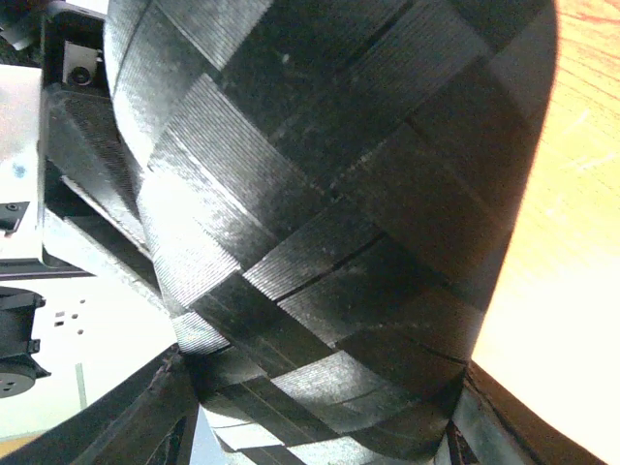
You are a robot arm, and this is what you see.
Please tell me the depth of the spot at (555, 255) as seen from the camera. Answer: 25.5 cm
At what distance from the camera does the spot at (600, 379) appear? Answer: 23.0 cm
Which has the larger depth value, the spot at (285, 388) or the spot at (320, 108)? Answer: The spot at (285, 388)
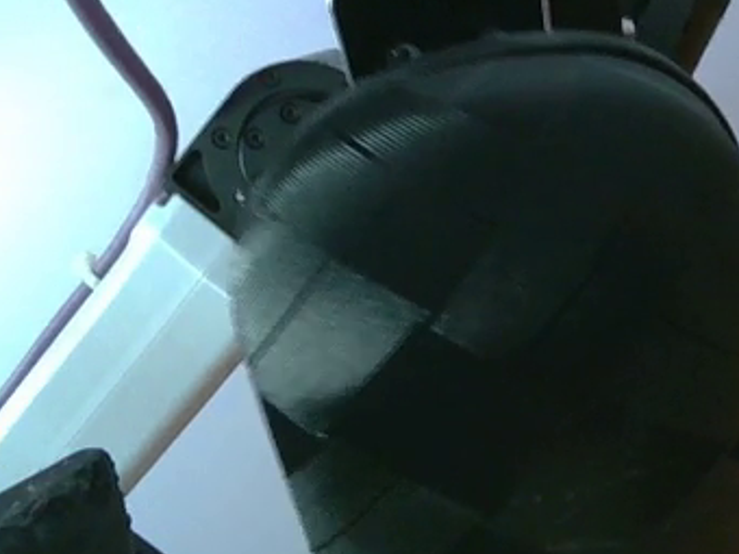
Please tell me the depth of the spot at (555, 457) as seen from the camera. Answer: 9.4 cm
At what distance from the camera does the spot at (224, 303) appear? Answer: 28.6 cm
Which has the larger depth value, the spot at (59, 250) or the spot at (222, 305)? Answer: The spot at (59, 250)
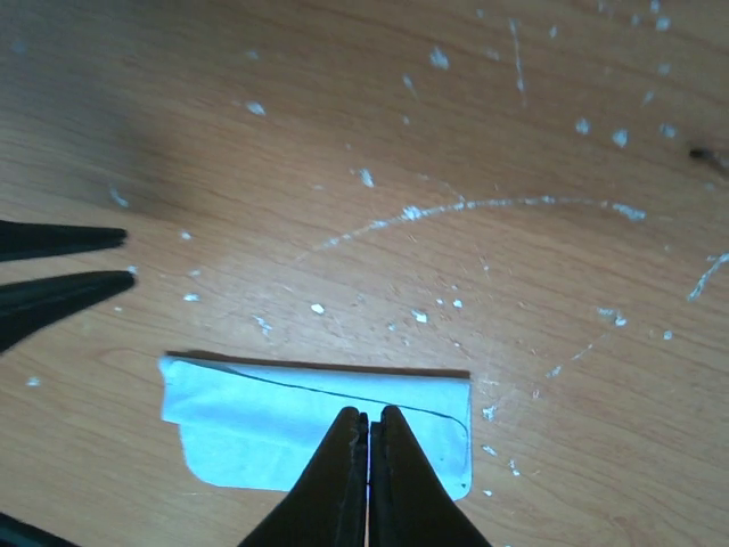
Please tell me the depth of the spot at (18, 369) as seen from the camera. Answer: 22.3 cm
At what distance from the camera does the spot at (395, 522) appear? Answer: 5.4 cm
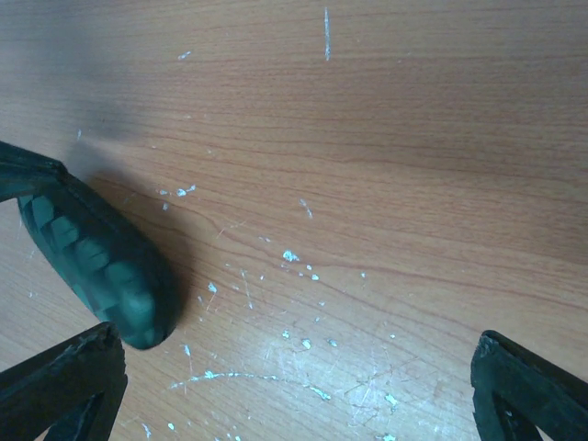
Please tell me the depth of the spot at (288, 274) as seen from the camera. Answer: 18.0 cm
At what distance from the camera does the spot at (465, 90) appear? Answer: 13.7 cm
